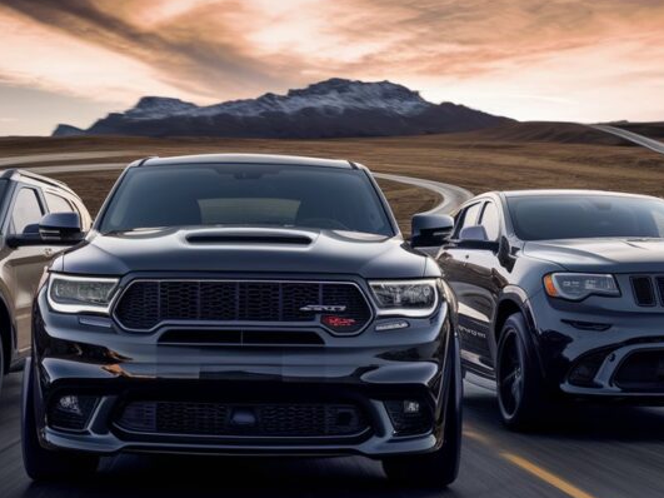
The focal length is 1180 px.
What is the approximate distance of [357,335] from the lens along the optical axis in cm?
573

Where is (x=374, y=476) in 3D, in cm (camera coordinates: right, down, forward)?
(24, 129, 675)

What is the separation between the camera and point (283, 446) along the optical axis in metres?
5.55

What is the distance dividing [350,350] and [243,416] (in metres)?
0.60

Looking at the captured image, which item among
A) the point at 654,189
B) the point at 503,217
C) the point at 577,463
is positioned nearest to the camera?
the point at 577,463

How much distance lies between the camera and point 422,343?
5869mm

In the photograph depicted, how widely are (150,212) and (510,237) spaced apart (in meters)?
3.82

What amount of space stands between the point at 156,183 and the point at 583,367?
320 cm

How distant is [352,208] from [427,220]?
54 cm

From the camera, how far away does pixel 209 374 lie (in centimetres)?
551

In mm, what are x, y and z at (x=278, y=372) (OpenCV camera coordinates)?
(-252, 579, 5548)

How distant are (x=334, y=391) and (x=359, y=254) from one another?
0.80 metres

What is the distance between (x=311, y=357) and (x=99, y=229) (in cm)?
199

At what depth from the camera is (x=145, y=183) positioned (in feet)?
24.8

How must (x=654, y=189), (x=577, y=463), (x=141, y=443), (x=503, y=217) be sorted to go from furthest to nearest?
(x=654, y=189)
(x=503, y=217)
(x=577, y=463)
(x=141, y=443)

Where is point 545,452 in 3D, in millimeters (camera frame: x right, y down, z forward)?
(1395, 1331, 7845)

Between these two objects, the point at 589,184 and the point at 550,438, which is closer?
the point at 550,438

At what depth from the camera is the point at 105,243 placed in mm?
6265

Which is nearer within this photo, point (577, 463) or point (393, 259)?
point (393, 259)

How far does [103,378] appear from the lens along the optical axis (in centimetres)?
557

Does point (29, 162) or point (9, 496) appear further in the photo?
point (29, 162)

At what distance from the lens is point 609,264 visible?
8596 mm

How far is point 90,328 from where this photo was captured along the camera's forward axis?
18.7 ft
